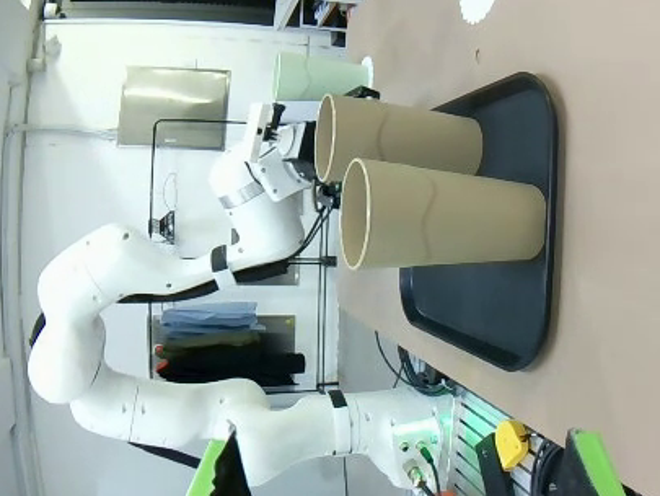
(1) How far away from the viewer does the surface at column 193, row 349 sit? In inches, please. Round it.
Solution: Approx. 163 in
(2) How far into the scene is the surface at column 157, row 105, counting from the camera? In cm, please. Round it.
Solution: Approx. 429 cm
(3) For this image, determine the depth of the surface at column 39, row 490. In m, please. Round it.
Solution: Approx. 4.03 m
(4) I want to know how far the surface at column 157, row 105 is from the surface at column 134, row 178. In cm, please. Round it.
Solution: Approx. 58 cm
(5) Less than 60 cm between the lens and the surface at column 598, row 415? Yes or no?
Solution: Yes
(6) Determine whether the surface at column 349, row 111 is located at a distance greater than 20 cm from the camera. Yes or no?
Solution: Yes
